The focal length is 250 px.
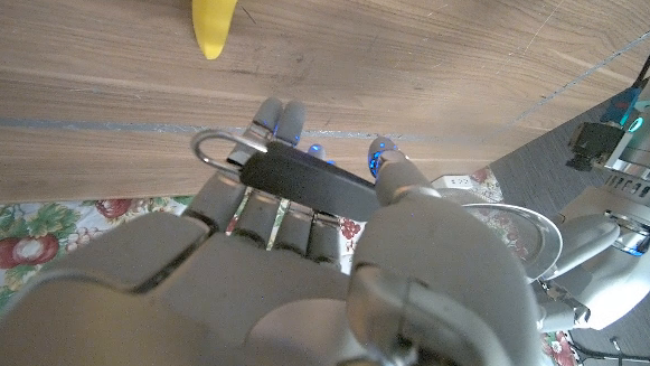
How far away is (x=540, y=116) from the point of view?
64.0 cm

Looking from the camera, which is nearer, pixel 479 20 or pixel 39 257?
pixel 479 20

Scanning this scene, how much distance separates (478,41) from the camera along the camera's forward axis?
14.67 inches

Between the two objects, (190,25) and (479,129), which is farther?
(479,129)

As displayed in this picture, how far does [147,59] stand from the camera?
287mm

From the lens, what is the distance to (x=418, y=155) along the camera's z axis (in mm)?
678

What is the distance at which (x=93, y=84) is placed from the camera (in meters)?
0.299

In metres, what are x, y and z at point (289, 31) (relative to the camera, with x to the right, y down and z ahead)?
(-0.042, -0.162, 0.295)

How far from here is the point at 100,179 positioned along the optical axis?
0.462m

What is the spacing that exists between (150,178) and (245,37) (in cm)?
36.0

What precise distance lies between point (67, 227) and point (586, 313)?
0.803 metres

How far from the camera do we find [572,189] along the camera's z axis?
160.8 cm

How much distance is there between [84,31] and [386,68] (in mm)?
354

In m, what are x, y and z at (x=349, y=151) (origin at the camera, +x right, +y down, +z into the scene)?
(0.056, -0.066, 0.577)

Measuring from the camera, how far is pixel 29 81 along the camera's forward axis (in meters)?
0.278

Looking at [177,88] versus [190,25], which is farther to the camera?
[177,88]

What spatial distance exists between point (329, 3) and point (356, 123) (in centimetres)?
22.9
